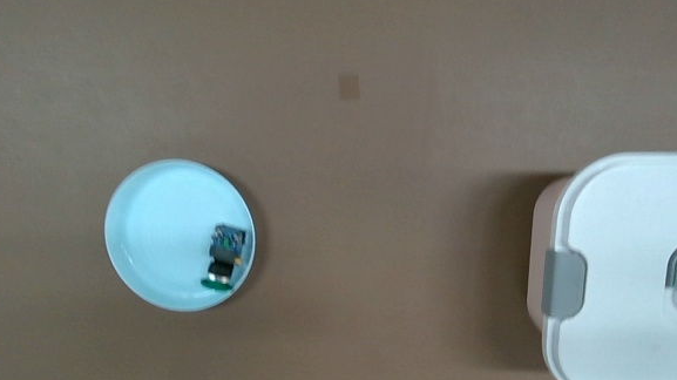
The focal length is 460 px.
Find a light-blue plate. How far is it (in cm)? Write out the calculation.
Pixel: (166, 209)
Edges: (128, 286), (230, 184)
Span in pixels = √((230 - 128)² + (286 - 184)²) = 144 px
True span ≈ 18.3 cm
Depth = focal length × true span / span in pixels = 460 × 18.3 / 144 = 58.5 cm
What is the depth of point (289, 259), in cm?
57.6
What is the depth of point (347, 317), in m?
0.588
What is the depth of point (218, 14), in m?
0.529
